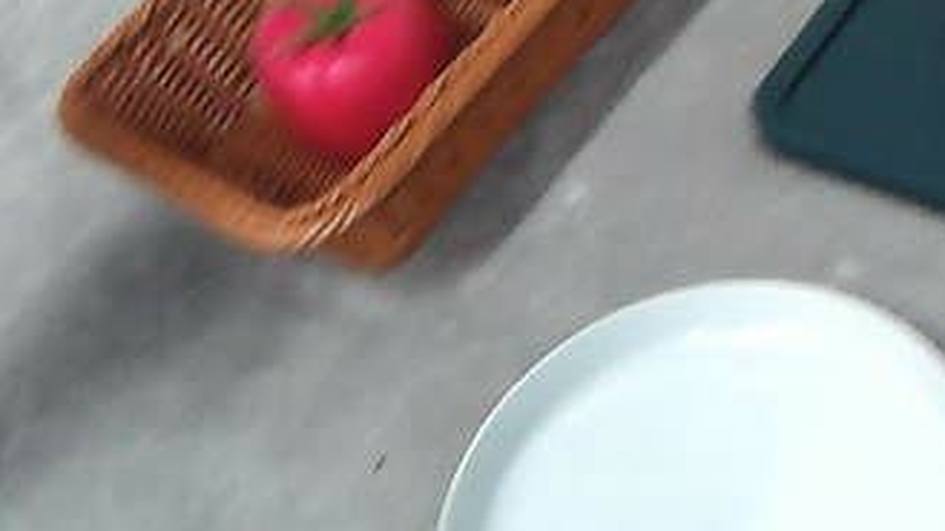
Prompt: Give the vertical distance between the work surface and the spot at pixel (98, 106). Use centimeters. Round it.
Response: 5

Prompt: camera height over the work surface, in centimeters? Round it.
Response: 37

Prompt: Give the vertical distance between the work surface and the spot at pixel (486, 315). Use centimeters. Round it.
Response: 0

